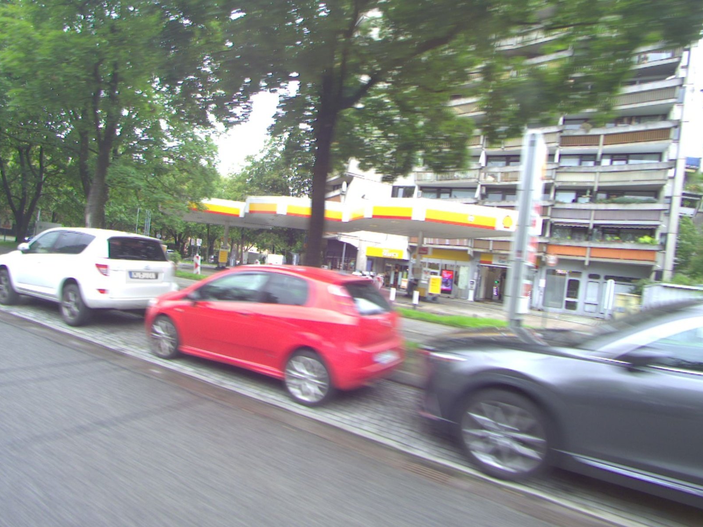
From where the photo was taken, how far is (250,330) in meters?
5.25

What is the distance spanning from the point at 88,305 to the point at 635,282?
34326mm

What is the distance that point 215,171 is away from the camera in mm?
23104

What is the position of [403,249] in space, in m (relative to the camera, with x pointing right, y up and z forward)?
(4.61, 1.21, 39.39)

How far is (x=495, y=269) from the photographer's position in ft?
150

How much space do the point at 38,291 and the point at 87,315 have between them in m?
1.53

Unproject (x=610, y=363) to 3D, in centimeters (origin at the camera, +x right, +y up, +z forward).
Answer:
(197, -74, 339)

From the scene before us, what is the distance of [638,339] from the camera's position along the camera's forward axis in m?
3.43

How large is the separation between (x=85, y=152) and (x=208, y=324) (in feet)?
69.9

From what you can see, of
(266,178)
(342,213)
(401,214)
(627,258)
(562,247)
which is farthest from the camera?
(266,178)

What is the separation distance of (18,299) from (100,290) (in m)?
3.09

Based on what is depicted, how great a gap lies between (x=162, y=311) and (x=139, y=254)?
8.77 feet

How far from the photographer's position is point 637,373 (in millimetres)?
3303

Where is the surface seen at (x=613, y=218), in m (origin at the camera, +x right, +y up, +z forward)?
(19.23, 3.21, 32.97)

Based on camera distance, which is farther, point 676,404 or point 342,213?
point 342,213

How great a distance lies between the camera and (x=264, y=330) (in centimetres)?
514

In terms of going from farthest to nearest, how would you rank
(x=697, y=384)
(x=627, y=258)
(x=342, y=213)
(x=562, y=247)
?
(x=562, y=247), (x=627, y=258), (x=342, y=213), (x=697, y=384)

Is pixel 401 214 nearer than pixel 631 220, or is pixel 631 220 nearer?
pixel 401 214

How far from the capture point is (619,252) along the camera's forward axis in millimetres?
32449

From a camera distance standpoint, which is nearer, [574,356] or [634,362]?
[634,362]

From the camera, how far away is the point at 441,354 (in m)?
4.14

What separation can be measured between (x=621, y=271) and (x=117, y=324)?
36049mm

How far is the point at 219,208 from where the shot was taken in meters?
31.0
